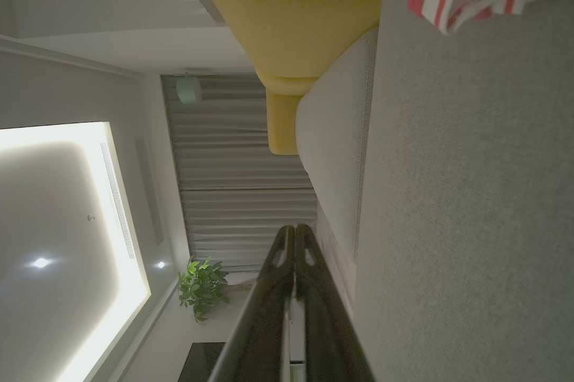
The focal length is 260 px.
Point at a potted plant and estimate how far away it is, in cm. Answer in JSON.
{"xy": [203, 281], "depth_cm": 346.2}
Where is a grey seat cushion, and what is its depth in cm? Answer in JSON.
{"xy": [336, 167], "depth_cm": 70.0}
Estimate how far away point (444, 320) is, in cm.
19.4
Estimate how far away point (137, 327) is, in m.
3.210
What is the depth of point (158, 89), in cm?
330.6
